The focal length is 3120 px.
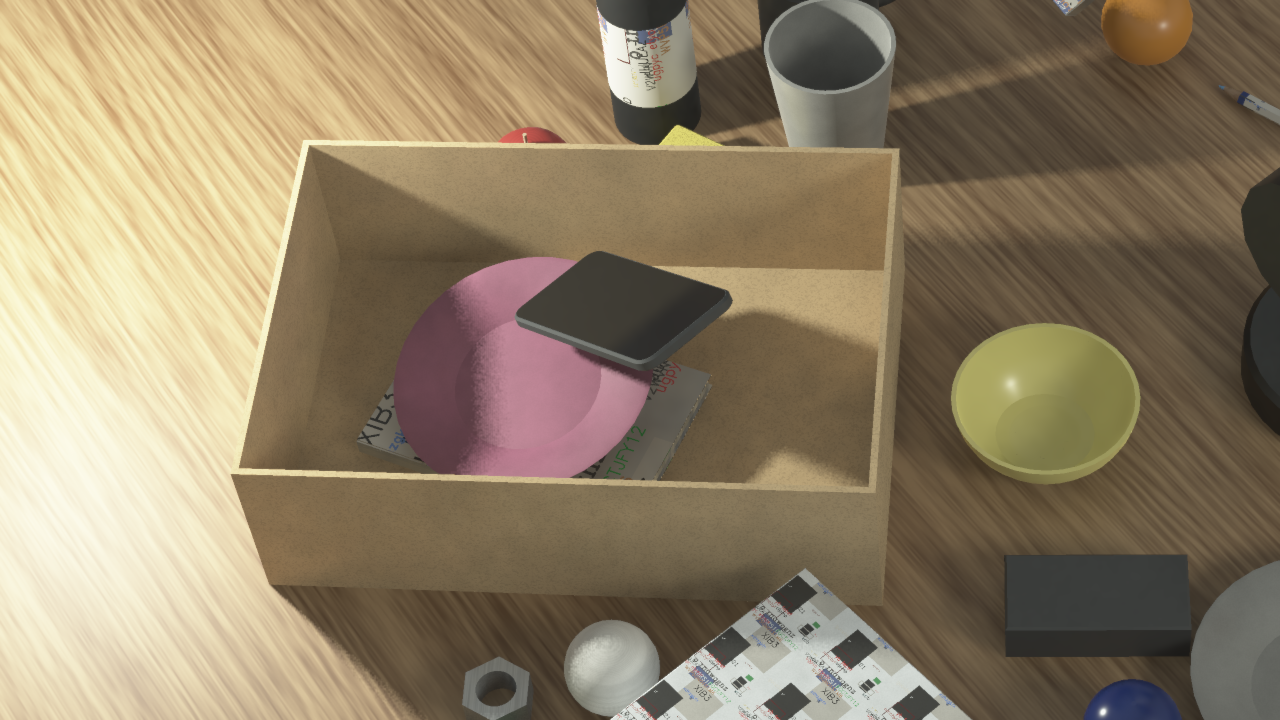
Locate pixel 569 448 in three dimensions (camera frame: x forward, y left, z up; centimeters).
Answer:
(193.8, 4.4, -5.5)

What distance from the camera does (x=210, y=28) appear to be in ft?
7.313

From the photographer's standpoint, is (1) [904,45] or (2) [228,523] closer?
(2) [228,523]

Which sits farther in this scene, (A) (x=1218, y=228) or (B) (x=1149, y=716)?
(A) (x=1218, y=228)

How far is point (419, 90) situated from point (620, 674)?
536 millimetres

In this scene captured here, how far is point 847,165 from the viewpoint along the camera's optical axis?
6.408 feet

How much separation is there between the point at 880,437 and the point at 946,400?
6.23 inches

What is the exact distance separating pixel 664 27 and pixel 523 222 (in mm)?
157

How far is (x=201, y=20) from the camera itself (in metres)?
2.235

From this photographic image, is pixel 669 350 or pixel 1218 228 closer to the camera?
pixel 669 350

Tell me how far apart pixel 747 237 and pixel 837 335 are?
8.7 centimetres

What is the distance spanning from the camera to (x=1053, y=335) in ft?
6.390

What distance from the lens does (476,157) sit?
198.4 cm

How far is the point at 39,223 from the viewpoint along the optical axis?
83.98 inches

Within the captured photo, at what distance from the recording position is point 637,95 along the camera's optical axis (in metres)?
2.082

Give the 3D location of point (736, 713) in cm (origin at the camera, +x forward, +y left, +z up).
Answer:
(177.9, -5.5, -20.1)

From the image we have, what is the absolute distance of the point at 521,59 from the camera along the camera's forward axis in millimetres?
2182
